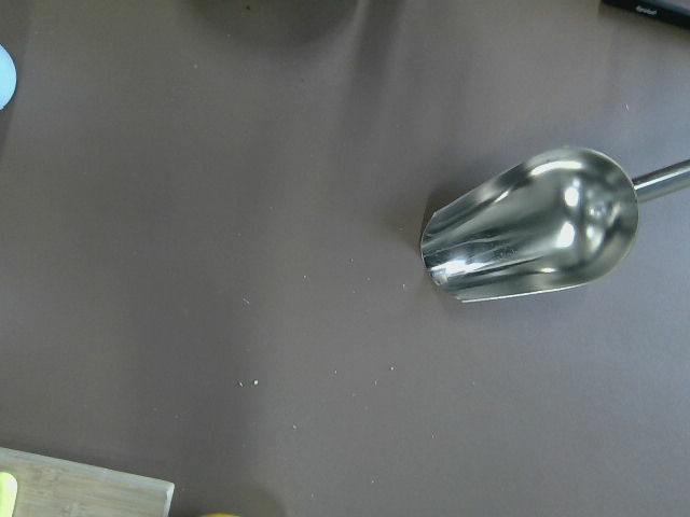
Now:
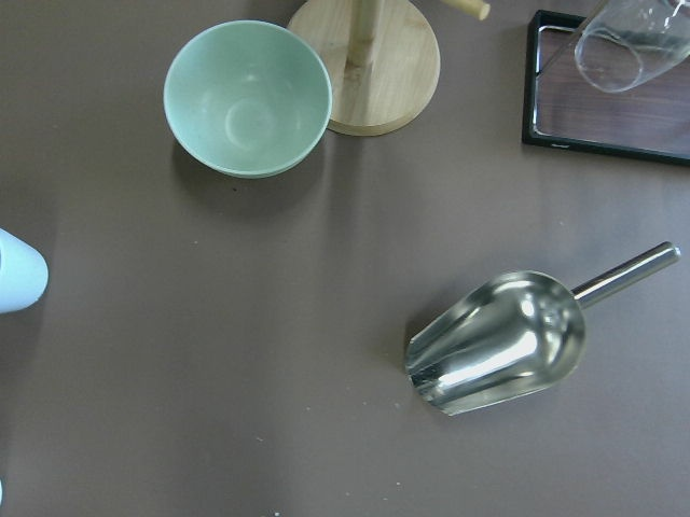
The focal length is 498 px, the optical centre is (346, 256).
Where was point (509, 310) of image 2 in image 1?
[549, 196]
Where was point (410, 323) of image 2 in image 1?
[434, 197]
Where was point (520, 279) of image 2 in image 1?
[572, 158]
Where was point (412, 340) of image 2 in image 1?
[433, 216]
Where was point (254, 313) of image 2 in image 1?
[256, 161]
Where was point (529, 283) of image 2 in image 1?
[582, 166]
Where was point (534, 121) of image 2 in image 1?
out of view
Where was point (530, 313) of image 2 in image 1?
[573, 203]
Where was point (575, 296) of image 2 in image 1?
[634, 186]
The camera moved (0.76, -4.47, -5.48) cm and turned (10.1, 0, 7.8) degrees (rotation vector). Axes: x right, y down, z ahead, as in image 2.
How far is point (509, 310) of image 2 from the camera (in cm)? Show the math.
In image 1: (549, 196)
Lens distortion: small
Corrected for the turn = (549, 196) rotated by (-10.1, 0, -7.8) degrees = (543, 257)
Parallax in y = 257 − 310 = -53 px
Pixels from centre = 257 − 256 = 1 px
Depth = (focal length × move down − pixels from centre × move ahead) ÷ parallax = (498 × (-4.47) − 1 × (-5.48)) ÷ (-53) = (-2226.06 − (-5.48)) ÷ (-53) = -2220.58 ÷ (-53) = 41.9 cm
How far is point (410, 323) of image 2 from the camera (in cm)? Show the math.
In image 1: (434, 197)
Lens distortion: small
Corrected for the turn = (434, 197) rotated by (-10.1, 0, -7.8) degrees = (431, 274)
Parallax in y = 274 − 323 = -49 px
Pixels from centre = 274 − 256 = 18 px
Depth = (focal length × move down − pixels from centre × move ahead) ÷ parallax = (498 × (-4.47) − 18 × (-5.48)) ÷ (-49) = (-2226.06 − (-98.64)) ÷ (-49) = -2127.42 ÷ (-49) = 43.4 cm
